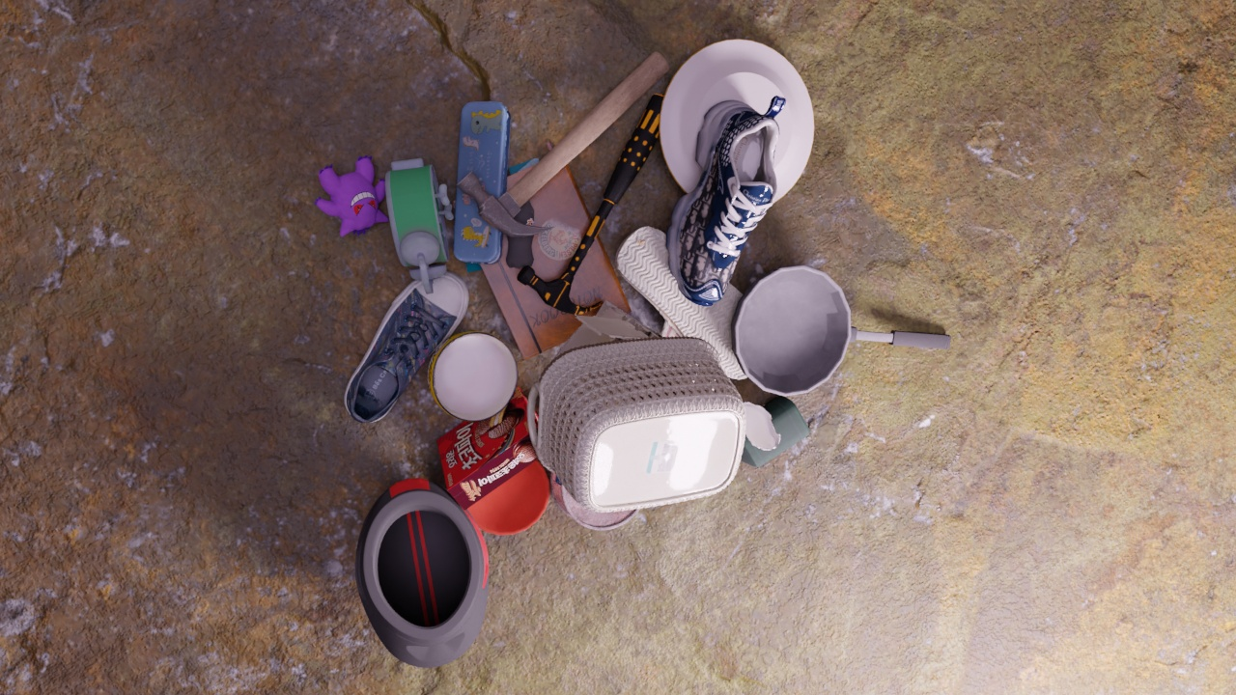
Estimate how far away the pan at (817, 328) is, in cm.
123.9
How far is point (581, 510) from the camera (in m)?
1.189
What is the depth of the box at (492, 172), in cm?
114.0
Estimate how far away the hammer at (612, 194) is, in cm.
117.4
